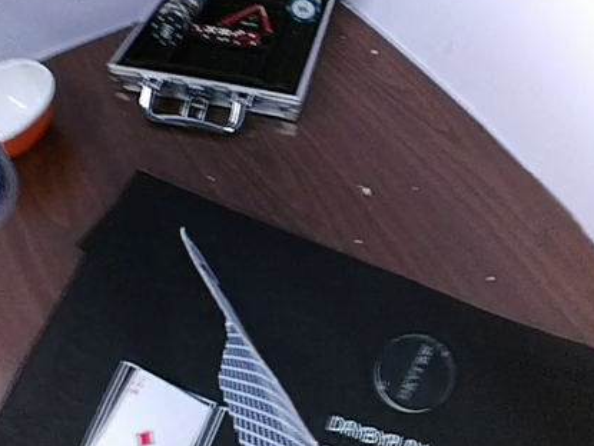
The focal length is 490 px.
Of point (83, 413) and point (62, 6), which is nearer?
point (83, 413)

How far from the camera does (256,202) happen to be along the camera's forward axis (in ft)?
1.390

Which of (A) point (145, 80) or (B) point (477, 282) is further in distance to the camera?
(A) point (145, 80)

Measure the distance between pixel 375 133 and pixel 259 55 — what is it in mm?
160

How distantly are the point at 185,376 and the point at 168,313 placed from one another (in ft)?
0.164

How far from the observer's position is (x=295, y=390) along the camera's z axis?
335 millimetres

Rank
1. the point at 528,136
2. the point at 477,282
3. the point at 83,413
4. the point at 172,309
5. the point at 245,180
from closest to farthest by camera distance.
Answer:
1. the point at 83,413
2. the point at 172,309
3. the point at 477,282
4. the point at 245,180
5. the point at 528,136

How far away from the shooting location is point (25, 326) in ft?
1.126

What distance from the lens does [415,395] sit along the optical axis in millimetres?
334

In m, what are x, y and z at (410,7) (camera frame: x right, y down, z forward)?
(0.134, -0.259, 0.534)

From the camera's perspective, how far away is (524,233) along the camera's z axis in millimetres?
430

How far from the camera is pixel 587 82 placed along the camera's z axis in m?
0.383

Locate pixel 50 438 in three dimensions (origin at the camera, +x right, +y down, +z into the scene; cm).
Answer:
(-17.8, 15.2, 29.4)

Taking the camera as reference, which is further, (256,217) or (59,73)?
(59,73)

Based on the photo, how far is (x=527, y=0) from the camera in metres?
0.398

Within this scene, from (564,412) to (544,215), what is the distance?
7.95 inches

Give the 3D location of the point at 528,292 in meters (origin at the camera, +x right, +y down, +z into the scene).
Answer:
(0.206, 0.062, 0.395)

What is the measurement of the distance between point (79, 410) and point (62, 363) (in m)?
0.038

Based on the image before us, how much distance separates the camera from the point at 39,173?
1.388 feet

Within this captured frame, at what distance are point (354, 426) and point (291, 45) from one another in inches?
16.20

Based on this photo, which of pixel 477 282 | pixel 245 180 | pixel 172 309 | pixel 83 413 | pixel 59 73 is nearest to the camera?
pixel 83 413

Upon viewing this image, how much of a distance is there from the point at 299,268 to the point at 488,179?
0.722 feet

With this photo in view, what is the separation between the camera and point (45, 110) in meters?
0.404
